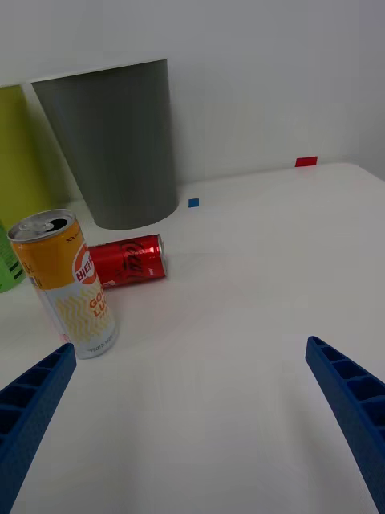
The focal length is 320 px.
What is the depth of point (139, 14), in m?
0.491
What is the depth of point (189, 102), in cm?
56.9
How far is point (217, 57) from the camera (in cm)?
53.2
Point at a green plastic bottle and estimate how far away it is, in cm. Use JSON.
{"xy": [12, 268], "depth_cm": 41.2}
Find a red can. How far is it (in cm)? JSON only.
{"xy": [147, 258], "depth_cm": 36.1}
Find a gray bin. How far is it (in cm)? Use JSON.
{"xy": [116, 138], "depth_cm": 43.4}
